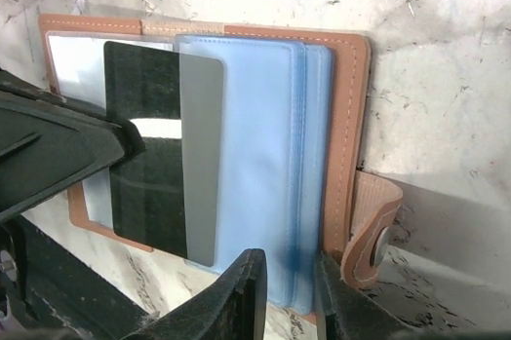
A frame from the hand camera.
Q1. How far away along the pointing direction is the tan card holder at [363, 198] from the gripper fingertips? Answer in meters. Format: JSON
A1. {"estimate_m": 0.007}

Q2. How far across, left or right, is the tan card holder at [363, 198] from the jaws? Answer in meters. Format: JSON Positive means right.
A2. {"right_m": 0.024}

